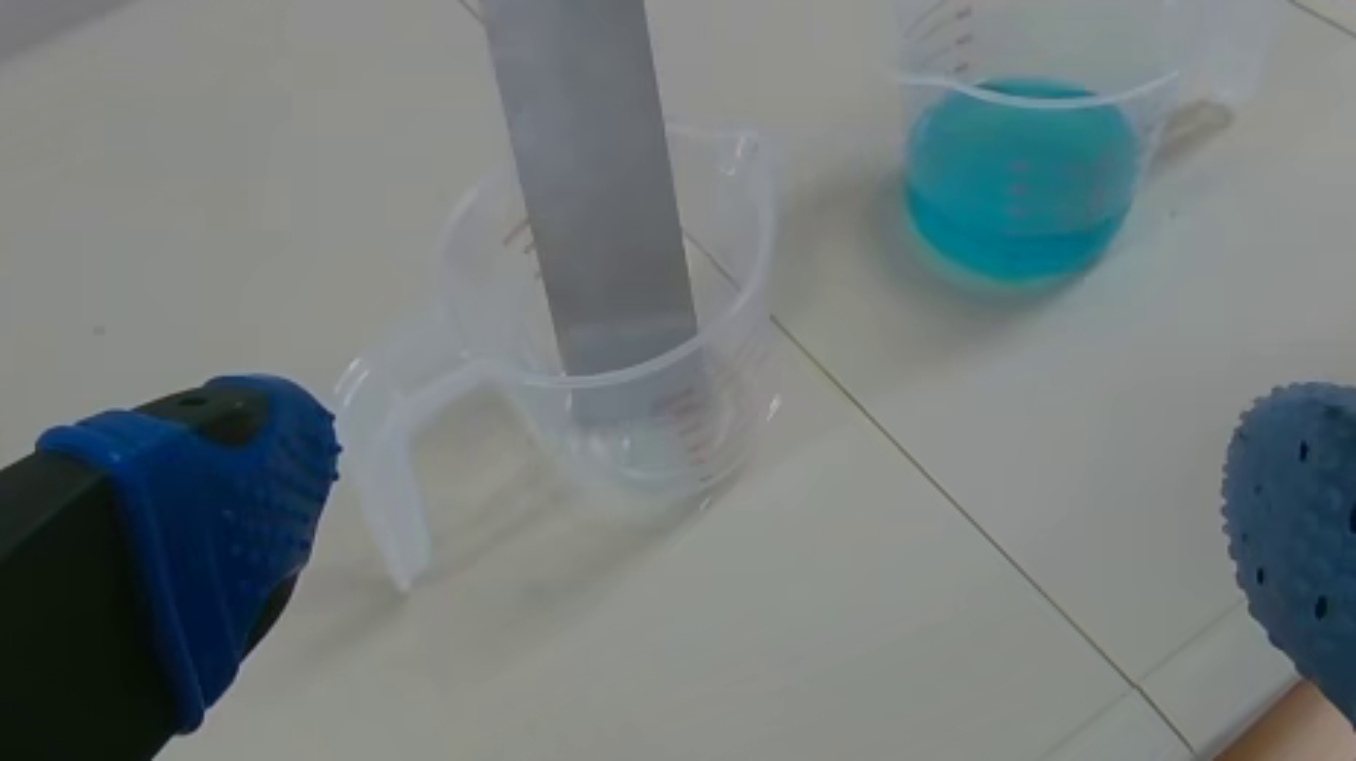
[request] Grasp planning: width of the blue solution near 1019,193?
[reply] around 7.2 cm
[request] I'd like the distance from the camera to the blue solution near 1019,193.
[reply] around 36.0 cm
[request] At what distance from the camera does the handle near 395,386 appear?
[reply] around 31.0 cm
